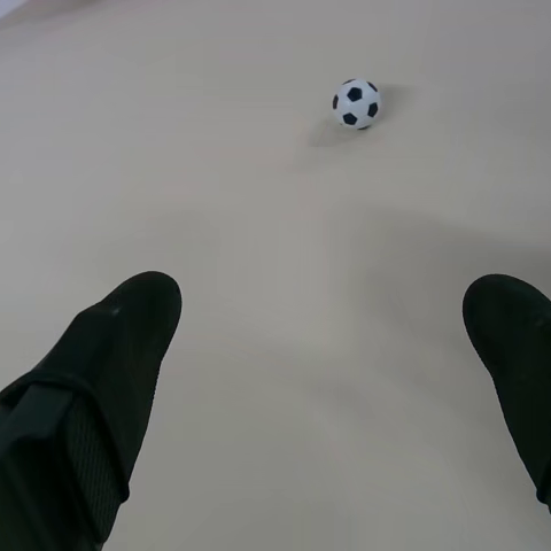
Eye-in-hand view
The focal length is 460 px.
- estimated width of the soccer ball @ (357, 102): 0.024 metres
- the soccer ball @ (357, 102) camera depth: 0.231 metres
